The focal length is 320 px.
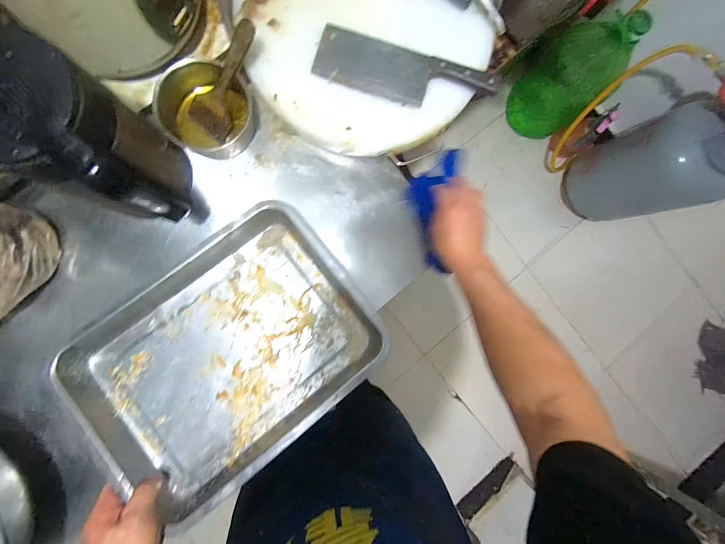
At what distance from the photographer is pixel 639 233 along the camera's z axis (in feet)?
4.808

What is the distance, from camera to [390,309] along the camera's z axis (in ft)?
4.594

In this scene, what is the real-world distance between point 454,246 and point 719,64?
0.995 metres

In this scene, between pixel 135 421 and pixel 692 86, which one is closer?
pixel 135 421

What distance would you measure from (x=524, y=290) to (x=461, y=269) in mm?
995

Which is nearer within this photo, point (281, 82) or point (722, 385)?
point (281, 82)

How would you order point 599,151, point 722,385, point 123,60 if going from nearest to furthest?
point 123,60 < point 599,151 < point 722,385

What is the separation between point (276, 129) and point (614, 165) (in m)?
1.345

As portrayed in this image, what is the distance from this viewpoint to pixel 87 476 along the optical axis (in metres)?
0.510

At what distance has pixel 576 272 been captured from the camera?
5.040 feet

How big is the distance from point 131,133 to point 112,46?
0.122 metres

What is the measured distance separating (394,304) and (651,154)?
106.5cm

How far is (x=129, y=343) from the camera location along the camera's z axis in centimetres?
47.0

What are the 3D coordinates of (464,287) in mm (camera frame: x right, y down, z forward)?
(148, 23, 463)

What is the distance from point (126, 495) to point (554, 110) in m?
1.562

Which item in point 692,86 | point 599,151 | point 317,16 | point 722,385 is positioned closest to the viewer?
point 317,16

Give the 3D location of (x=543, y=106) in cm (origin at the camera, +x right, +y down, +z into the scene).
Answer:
(69.0, -63.1, 121.2)

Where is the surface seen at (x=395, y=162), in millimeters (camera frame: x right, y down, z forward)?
(56, -189, 551)

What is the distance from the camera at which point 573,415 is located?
12.50 inches

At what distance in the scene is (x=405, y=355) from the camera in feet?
4.586

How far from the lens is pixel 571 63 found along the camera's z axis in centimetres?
107.3

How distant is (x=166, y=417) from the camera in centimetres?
45.8

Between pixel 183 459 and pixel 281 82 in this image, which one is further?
pixel 281 82
